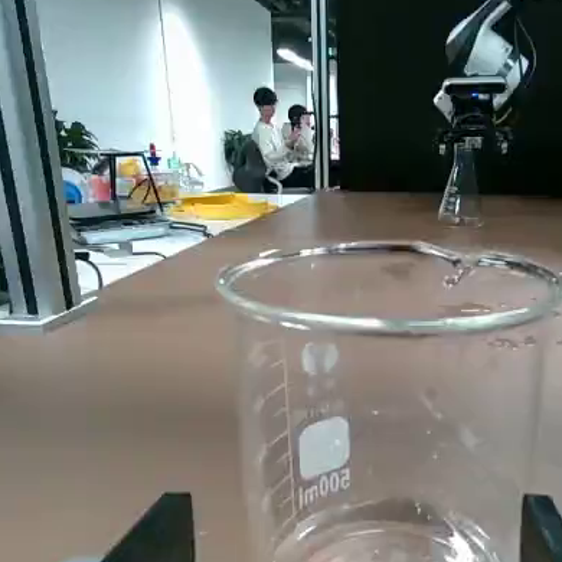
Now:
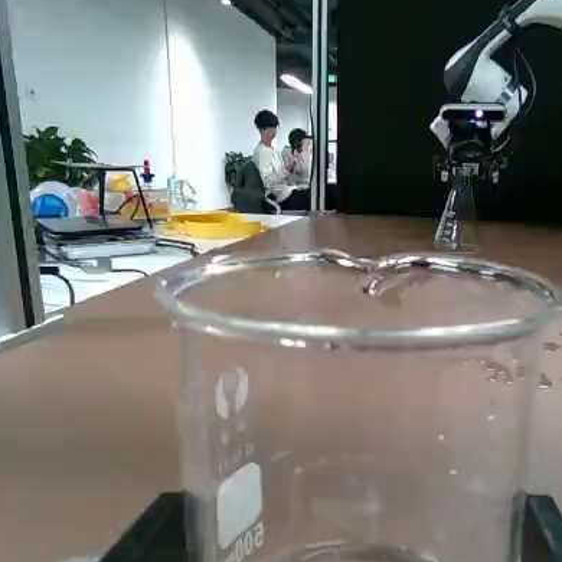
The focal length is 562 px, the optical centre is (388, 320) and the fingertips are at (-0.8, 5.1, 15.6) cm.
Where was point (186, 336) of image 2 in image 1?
[240, 326]
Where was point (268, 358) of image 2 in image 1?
[313, 344]
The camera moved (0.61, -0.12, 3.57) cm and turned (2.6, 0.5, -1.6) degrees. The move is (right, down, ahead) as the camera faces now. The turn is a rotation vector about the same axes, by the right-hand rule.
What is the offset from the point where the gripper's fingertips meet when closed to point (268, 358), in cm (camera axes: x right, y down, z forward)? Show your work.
Same point in image 1: (313, 344)
Lens distortion: small
With the camera's turn undone = (313, 344) rotated by (-2.6, -0.5, 1.6) degrees = (307, 367)
Parallax in x = 307 - 268 = 39 px
Pixels from centre = 307 - 388 = -81 px
Depth = (focal length · move right - pixels from centre · move ahead) / parallax = (562 · 0.61 - (-81) · 3.57) / 39 = (342.82 - (-289.17)) / 39 = 631.99 / 39 = 16.2 cm
Right of the camera = (x - centre x) · depth / focal length = (268 - 388) · 16.2 / 562 = -3.5 cm
Down from the camera = (y - centre y) · depth / focal length = (358 - 320) · 16.2 / 562 = 1.1 cm
Offset = (right, down, depth) - fingertips = (-3.5, 1.1, 16.2) - (-0.8, 5.1, 15.6) = (-2.7, -4.0, 0.6) cm
Would the fingertips close on that exact spot? no
